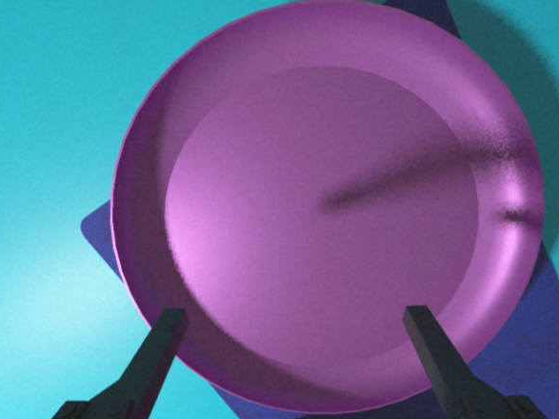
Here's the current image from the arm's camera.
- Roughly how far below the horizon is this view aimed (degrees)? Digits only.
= 77
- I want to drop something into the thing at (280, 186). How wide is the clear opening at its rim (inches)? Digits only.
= 9.8
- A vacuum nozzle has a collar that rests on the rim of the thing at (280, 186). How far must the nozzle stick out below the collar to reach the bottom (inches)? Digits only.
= 0.9
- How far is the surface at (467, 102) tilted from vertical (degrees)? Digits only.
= 55
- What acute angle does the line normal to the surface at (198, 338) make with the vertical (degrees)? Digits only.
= 35
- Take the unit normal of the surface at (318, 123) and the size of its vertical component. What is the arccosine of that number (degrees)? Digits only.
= 0
